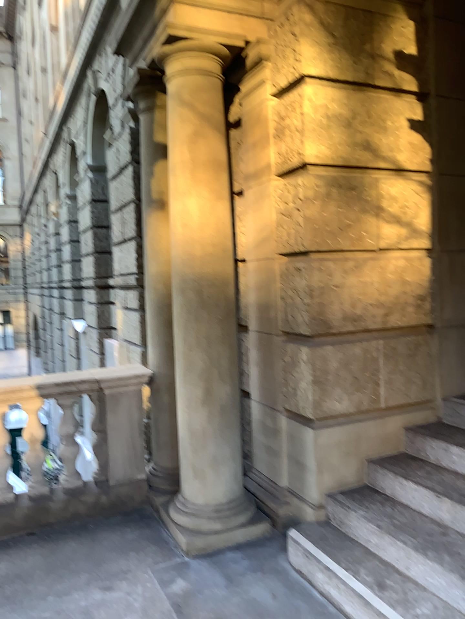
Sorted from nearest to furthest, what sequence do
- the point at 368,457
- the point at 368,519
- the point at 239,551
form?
the point at 368,519, the point at 239,551, the point at 368,457

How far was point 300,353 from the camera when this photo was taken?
121 inches

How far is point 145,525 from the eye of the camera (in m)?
3.47

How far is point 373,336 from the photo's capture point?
10.8ft

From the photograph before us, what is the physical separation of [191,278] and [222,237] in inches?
13.5

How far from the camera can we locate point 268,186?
3.34 meters

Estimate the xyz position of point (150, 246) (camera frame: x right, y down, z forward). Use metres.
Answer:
(-0.61, -0.42, 3.84)

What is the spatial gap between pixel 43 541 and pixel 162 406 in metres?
1.16

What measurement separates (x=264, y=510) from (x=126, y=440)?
1.10 metres

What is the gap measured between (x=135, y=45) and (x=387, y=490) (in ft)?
11.2

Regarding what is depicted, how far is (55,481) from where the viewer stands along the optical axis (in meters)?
3.57

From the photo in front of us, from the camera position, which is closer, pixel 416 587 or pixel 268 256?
pixel 416 587

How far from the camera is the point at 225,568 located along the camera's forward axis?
9.48ft

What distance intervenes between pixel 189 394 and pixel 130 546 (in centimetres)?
100

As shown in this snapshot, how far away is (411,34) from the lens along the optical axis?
3.34m

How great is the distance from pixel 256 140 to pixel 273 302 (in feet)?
3.60

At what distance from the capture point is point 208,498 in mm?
3234

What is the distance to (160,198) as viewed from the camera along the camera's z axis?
12.3 feet

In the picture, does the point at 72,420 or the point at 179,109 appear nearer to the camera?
the point at 179,109

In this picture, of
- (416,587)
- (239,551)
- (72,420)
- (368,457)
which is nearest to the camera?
(416,587)

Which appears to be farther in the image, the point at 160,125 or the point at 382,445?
the point at 160,125

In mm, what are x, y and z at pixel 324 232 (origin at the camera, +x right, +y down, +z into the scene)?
(563, -428, 3105)

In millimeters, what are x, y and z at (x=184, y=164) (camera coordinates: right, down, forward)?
(-290, -846, 3135)
